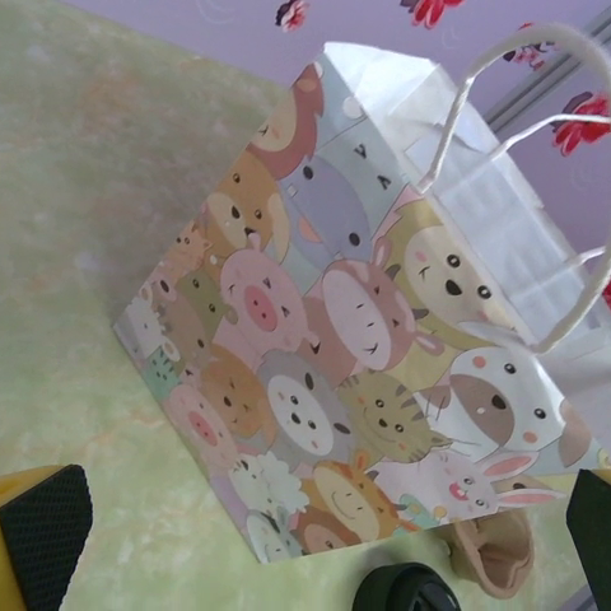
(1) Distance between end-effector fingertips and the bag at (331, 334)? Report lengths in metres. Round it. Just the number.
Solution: 0.15
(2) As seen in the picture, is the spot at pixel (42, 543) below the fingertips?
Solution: yes
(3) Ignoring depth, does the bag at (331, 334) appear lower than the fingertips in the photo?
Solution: no
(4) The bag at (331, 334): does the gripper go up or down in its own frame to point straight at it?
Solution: down
